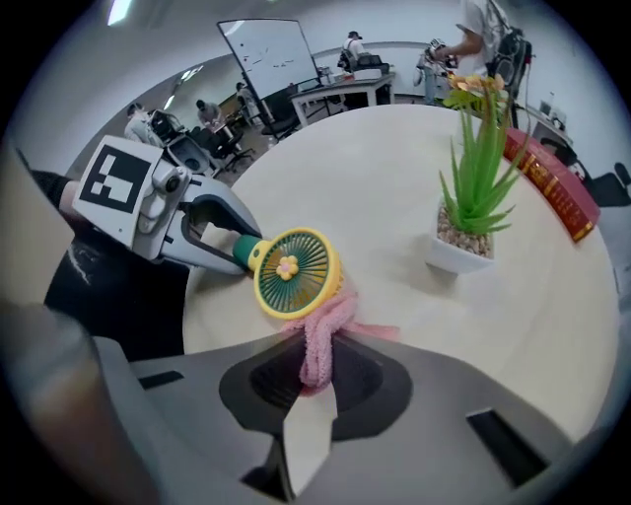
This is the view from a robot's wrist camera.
**Let me know how far beyond the cloth located at 320,336 the surface at 305,239 sits along the viewing direction. Measure in cm. Roughly is fine.**
4 cm

**Which one is more in the foreground, the surface at 205,329 or the surface at 396,327?
Options: the surface at 205,329 | the surface at 396,327**
the surface at 396,327

**From where the camera stands, is the surface at 243,179 or the surface at 333,301 closer?
Options: the surface at 243,179 | the surface at 333,301**
the surface at 333,301

**what is distance of the surface at 189,282 to the camera
Options: 22 cm | 37 cm | 13 cm**
22 cm

